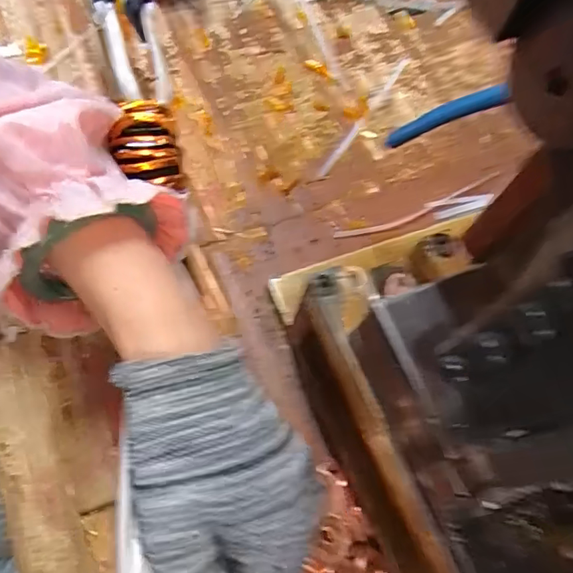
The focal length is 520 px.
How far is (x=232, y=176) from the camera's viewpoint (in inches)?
15.09

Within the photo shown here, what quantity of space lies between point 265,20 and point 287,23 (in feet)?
0.062

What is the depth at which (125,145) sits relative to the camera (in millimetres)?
268

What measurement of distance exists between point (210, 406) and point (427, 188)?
279mm

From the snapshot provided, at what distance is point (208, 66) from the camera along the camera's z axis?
424 millimetres

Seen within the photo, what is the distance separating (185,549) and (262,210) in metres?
0.249

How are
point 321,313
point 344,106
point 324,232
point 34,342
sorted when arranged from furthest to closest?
point 344,106 → point 324,232 → point 34,342 → point 321,313

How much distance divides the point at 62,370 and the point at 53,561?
0.103 meters

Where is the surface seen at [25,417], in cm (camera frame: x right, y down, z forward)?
(-15.3, 7.7, 29.1)

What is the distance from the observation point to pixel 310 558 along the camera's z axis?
0.927ft

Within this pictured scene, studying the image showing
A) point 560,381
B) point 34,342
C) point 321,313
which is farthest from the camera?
point 34,342

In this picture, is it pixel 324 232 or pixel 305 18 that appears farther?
pixel 305 18

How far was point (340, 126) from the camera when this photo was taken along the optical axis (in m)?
0.419

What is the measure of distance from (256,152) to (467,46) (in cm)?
22.4

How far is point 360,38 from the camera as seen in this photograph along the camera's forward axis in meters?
0.456

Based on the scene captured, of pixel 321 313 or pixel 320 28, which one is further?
pixel 320 28

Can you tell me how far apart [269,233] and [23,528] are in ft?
0.769

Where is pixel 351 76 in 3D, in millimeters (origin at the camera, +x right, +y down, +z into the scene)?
(54, -179, 443)

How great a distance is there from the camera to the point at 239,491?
0.584ft

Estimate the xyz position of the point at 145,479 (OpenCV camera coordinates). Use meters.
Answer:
(-0.050, 0.068, 0.179)

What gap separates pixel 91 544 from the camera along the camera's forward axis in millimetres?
274

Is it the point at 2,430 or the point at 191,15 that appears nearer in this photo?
the point at 2,430

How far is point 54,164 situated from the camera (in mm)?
219
